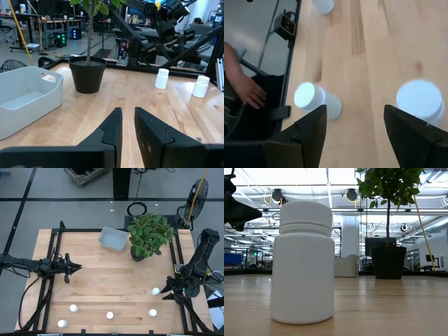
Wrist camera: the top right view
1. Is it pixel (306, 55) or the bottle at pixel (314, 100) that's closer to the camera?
bottle at pixel (314, 100)
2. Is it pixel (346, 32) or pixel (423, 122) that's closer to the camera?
pixel (423, 122)
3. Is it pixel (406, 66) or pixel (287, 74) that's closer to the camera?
pixel (406, 66)
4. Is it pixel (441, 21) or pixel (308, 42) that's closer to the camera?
pixel (441, 21)
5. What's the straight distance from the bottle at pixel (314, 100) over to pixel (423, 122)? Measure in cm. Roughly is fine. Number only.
15
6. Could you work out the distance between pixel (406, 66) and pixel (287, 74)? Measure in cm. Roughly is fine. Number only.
26
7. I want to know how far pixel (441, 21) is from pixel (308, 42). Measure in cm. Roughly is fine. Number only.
27
